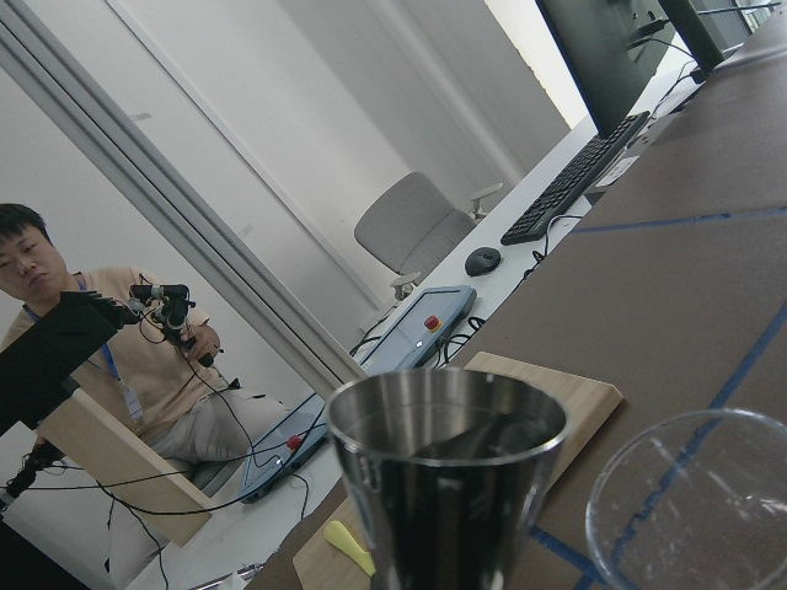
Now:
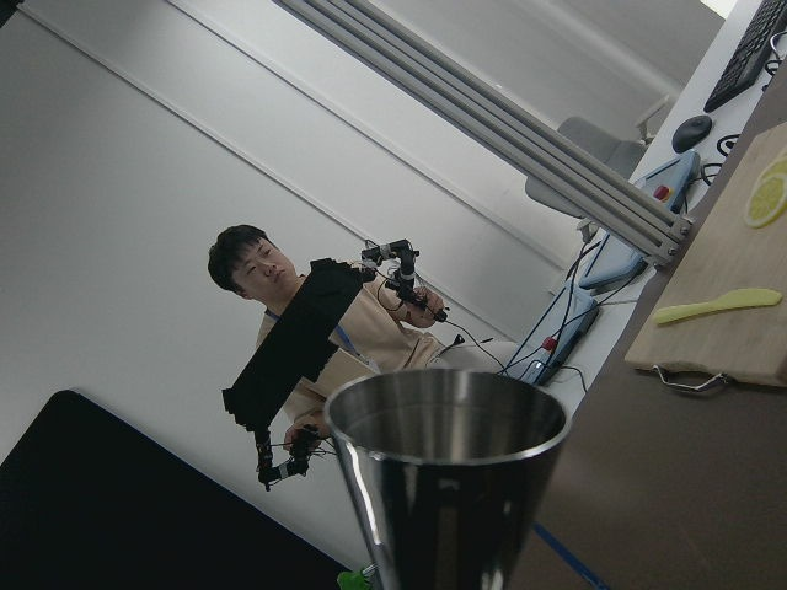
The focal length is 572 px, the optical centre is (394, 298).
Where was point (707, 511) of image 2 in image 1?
out of view
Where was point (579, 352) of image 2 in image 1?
[316, 461]
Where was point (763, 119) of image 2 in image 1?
[498, 327]
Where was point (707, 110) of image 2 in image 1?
[503, 242]
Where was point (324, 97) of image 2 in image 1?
[173, 68]
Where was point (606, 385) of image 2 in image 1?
[276, 571]
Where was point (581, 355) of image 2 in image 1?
[316, 466]
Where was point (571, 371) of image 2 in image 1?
[300, 482]
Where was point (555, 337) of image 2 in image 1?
[301, 436]
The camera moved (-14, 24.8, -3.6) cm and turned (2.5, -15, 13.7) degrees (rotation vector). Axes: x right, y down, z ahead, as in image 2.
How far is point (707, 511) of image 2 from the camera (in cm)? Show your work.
Match in image 1: out of view, so can't triangulate
Estimated depth ~ 43.1 cm
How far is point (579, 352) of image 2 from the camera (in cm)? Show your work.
Match in image 1: (316, 461)
Lens distortion: small
Corrected for the turn = (316, 461) rotated by (-2.5, 15, -13.7) degrees = (510, 486)
Shift in y = 486 - 352 = 134 px
Pixels from centre = 486 - 298 = 188 px
Depth = (focal length * move down - pixels from centre * move ahead) / shift = (572 * 24.8 - 188 * (-3.6)) / 134 = (14185.6 - (-676.8)) / 134 = 14862.4 / 134 = 110.9 cm
